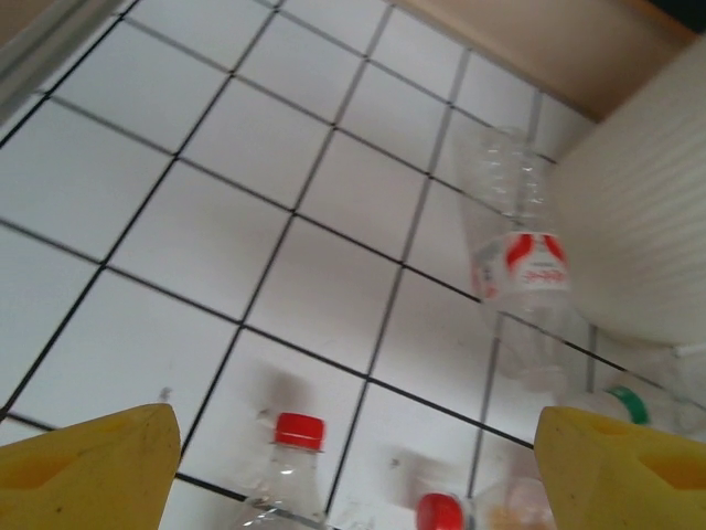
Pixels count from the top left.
To make the red-capped bottle near <289, 464> bump the green-capped bottle near <629, 403> by a sideways shove, should the shove go rightward or leftward, as the camera sees it?
rightward
Suppose the robot is aiming for the green-capped bottle near <629, 403> but is positioned above the red-capped bottle near <289, 464> by mistake. To fix this, should it move left or right?
right
